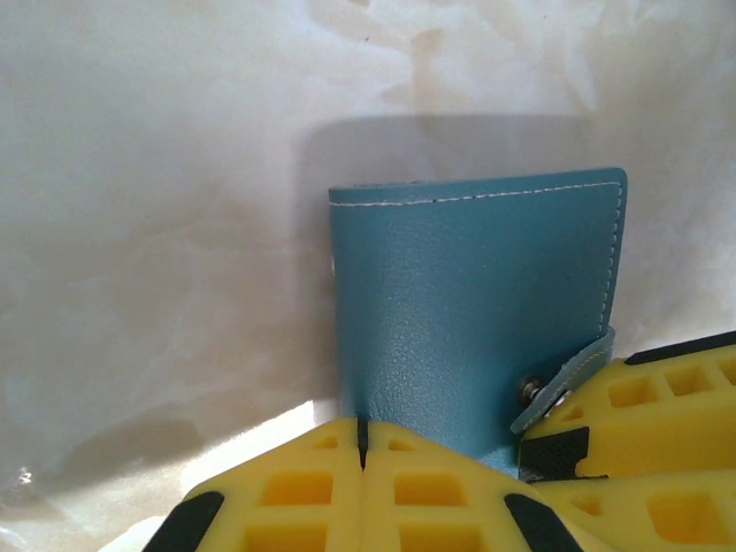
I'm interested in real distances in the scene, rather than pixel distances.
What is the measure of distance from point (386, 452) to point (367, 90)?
0.070 m

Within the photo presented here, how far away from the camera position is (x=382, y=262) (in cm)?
9.1

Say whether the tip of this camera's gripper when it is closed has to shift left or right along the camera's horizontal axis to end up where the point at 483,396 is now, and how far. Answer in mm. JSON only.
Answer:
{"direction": "right", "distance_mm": 29}

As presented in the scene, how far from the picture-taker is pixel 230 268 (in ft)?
0.293

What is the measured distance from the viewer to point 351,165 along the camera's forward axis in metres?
0.095

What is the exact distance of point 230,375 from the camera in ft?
0.311

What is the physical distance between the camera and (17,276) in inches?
2.93

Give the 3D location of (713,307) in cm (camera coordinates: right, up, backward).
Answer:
(13.5, -1.1, -17.1)

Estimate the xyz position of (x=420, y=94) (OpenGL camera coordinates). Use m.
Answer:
(0.013, 0.040, -0.098)

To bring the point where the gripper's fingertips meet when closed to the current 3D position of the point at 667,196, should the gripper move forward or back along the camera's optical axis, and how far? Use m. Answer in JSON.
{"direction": "forward", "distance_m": 0.049}

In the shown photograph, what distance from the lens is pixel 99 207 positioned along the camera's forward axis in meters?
0.077

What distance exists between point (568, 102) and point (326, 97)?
67 mm

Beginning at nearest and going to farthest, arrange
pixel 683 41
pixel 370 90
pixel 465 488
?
pixel 465 488 < pixel 370 90 < pixel 683 41

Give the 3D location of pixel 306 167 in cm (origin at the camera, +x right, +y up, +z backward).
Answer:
(-1.1, 2.3, -9.1)

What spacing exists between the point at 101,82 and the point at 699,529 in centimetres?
12.5

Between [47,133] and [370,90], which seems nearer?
[47,133]

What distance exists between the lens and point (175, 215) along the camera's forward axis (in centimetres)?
8.3

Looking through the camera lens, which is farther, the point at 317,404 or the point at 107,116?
the point at 317,404

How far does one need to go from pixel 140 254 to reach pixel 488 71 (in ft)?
0.277

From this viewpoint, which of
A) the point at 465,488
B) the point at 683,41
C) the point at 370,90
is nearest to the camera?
the point at 465,488

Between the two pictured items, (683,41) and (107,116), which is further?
(683,41)

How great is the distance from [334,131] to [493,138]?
0.136 feet

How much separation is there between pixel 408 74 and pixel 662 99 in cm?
8.6

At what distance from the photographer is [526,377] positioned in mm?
116

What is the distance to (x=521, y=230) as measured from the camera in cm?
10.2

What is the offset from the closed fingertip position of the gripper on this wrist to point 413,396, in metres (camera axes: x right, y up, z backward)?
(0.011, 0.008, -0.008)

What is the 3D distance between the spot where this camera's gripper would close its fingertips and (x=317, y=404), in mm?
17
